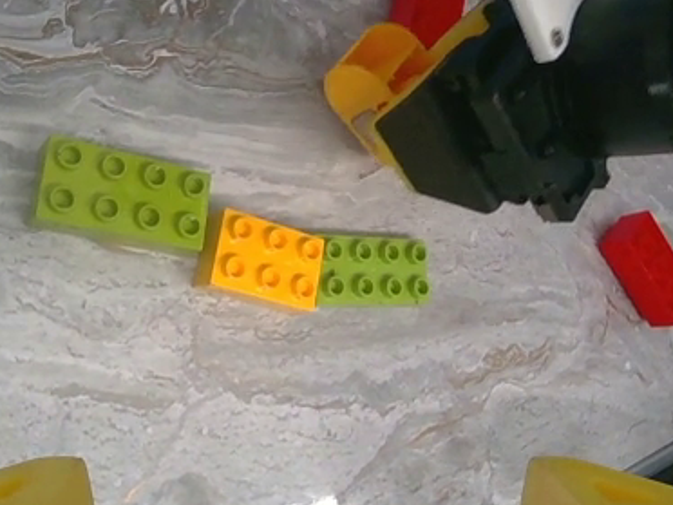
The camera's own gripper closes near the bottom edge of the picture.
[INFO] the orange-yellow brick near (261, 259) left or right of hand: left
[INFO] the lime green brick near (104, 192) sideways distance from gripper (cm; use signs: + is right): -7.4
